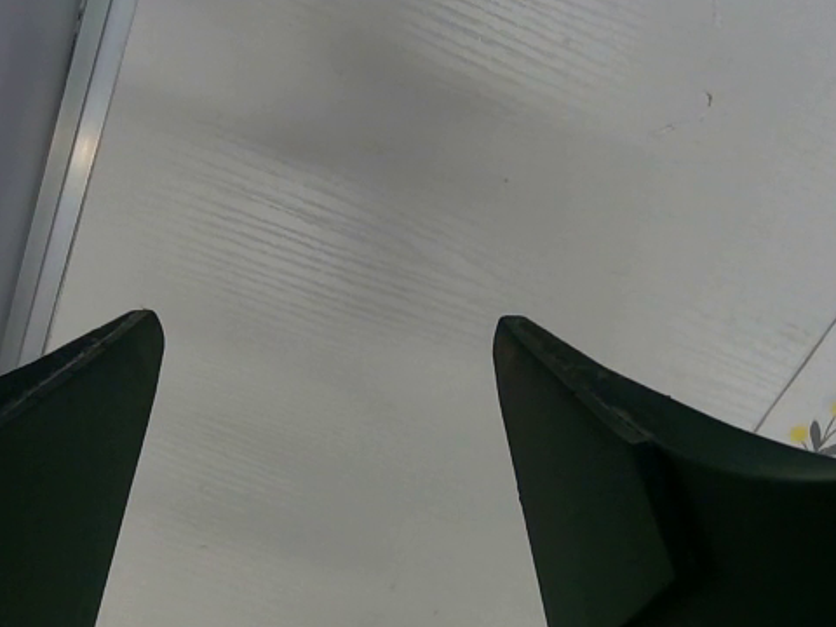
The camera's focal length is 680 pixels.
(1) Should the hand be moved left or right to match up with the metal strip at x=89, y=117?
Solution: Easy: left.
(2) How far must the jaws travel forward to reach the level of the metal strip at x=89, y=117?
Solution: About 4.4 in, forward only.
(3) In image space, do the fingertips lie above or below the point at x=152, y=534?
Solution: In the image, the fingertips are above the point at x=152, y=534.
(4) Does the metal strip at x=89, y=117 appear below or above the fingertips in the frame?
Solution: The metal strip at x=89, y=117 appears above the fingertips in the frame.
